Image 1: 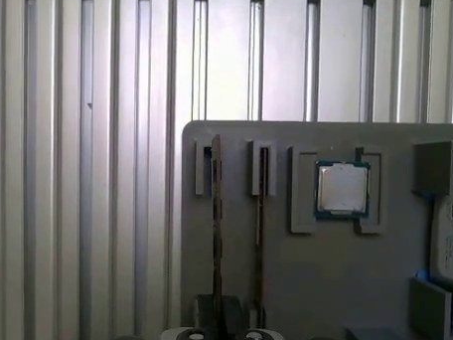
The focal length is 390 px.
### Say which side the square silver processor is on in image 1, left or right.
Right.

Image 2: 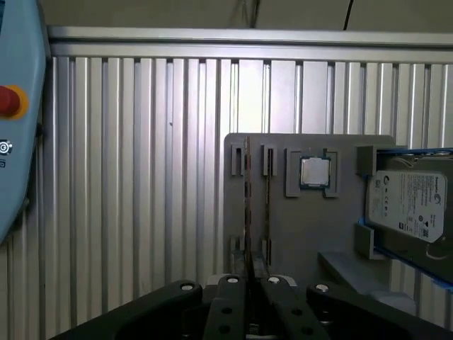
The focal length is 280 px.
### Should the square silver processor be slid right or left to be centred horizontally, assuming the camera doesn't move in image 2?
Left.

